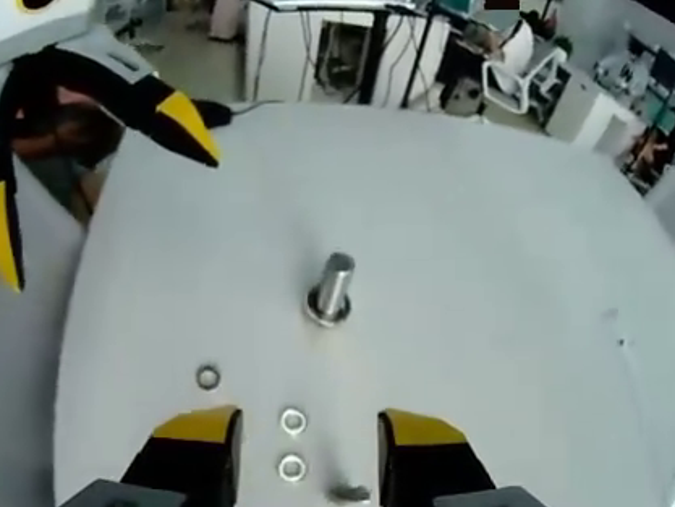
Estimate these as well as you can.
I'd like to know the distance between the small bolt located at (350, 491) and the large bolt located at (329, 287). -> 0.131 m.
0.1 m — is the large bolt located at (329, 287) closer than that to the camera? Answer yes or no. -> No.
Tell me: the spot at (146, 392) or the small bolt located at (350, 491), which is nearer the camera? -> The small bolt located at (350, 491).
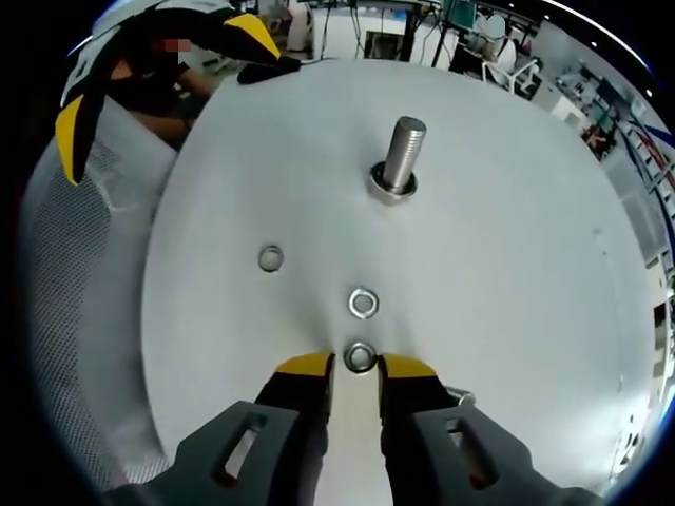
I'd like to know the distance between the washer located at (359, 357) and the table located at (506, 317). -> 0.115 m.
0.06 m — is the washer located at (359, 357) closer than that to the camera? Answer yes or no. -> No.
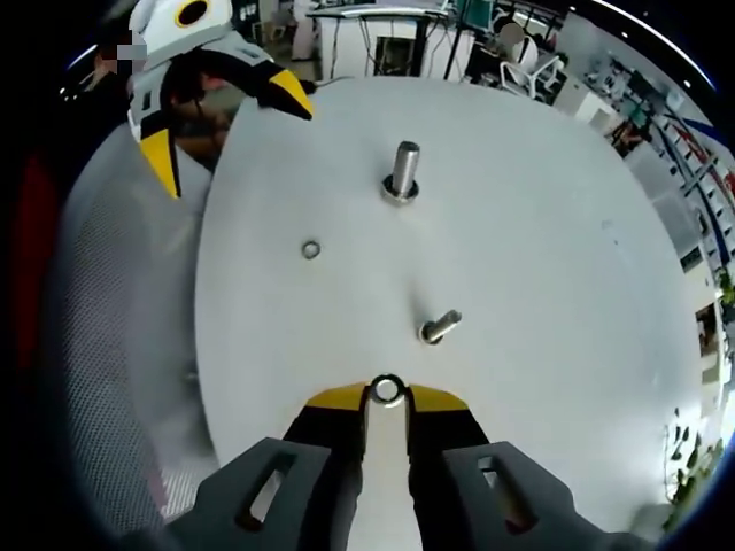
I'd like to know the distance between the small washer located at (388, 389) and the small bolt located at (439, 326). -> 0.051 m.
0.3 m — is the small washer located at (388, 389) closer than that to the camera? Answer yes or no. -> Yes.
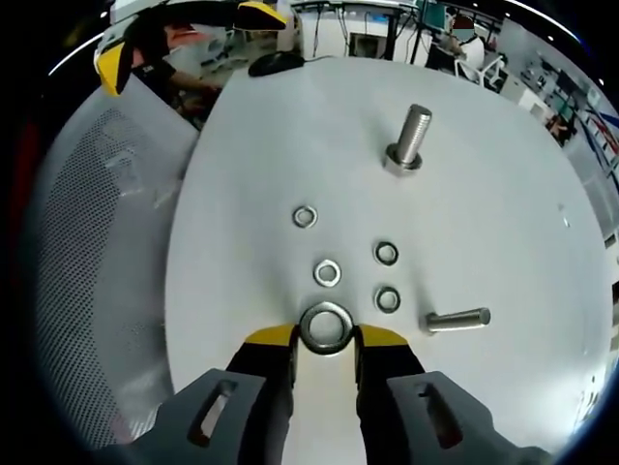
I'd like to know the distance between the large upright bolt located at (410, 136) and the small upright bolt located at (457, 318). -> 0.131 m.
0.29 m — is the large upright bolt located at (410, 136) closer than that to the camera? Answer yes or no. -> Yes.
